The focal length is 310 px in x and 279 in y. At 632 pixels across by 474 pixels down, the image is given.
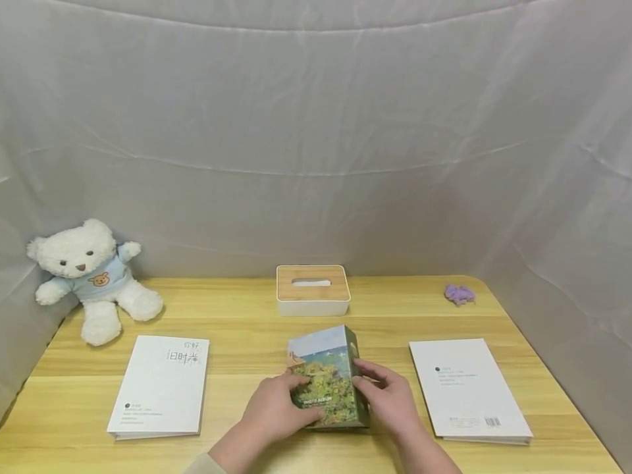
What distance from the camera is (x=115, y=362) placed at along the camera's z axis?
1.915 ft

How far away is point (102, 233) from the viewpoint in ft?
2.040

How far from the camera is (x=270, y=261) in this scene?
2.519 feet

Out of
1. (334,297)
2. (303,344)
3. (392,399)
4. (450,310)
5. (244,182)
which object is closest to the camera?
(392,399)

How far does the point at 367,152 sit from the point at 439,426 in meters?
0.525

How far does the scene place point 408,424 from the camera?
0.453 metres

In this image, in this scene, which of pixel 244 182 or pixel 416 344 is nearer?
pixel 244 182

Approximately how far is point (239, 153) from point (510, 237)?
24.50 inches

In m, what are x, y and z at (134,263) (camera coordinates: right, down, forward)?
(-0.453, 0.074, 0.735)

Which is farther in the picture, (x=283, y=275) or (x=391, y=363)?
(x=283, y=275)

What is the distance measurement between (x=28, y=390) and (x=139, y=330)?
0.689ft

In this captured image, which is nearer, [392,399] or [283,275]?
[392,399]

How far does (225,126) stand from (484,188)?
0.492 meters

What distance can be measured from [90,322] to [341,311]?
0.536m

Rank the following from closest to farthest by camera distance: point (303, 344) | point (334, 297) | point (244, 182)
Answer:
1. point (244, 182)
2. point (303, 344)
3. point (334, 297)

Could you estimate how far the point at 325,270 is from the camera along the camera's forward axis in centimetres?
77.7

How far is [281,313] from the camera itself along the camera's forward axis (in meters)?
0.721

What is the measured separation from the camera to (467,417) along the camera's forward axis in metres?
0.560

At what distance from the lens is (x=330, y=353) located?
0.588 m

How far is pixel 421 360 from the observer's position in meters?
0.648

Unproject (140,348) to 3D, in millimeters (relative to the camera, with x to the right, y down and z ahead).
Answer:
(-337, 236, 567)

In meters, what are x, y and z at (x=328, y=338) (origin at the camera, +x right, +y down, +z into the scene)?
(0.022, 0.217, 0.614)

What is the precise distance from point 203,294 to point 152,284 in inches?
5.45
